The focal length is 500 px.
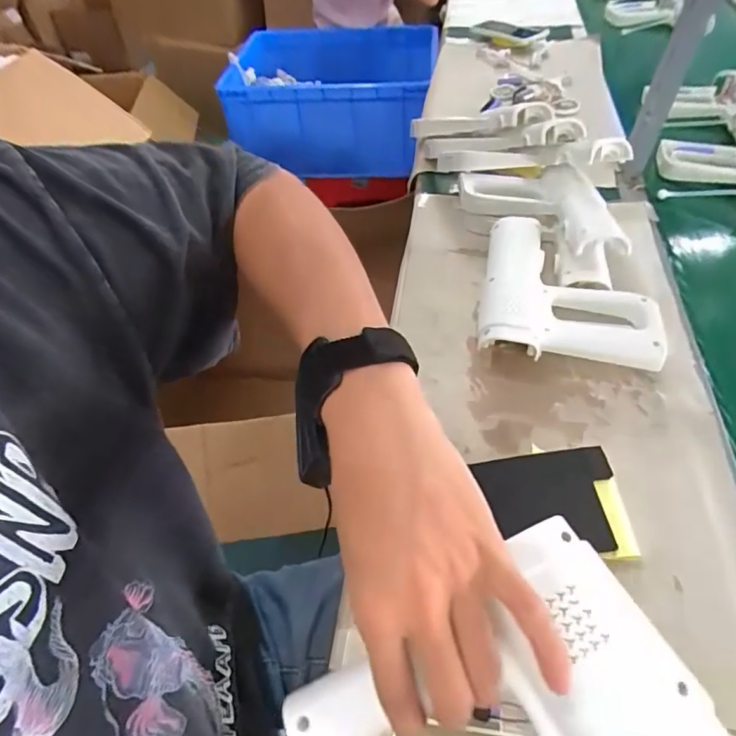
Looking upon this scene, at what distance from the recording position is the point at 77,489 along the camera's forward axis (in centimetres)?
29.1

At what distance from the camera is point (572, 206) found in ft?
2.120

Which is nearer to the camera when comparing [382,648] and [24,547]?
[382,648]

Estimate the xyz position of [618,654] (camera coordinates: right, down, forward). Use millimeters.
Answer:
(115, 131, 226)

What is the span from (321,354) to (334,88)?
1102 millimetres

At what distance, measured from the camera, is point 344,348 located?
0.852ft

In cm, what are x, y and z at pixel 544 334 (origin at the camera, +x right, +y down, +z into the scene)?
(18.7, -3.6, 52.3)

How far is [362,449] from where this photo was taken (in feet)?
0.778

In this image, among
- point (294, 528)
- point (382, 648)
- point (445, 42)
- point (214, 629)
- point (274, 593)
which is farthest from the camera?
point (445, 42)

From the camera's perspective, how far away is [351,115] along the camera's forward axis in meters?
1.191

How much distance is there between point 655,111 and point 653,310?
403mm

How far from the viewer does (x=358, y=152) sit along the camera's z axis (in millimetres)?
1261

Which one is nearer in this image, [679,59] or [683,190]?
[679,59]

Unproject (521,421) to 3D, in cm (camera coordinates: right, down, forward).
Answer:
(15.7, 5.5, 50.6)

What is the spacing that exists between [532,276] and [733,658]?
0.397 metres

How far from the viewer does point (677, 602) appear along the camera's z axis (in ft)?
1.313

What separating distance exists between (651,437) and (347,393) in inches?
14.73

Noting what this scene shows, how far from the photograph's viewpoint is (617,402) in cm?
52.0

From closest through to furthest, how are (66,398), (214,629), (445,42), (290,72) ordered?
(66,398) → (214,629) → (445,42) → (290,72)

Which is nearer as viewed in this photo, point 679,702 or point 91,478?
point 679,702

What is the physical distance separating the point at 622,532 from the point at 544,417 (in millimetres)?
134

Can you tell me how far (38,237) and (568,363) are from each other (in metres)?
0.496

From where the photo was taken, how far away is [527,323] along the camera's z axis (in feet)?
1.668
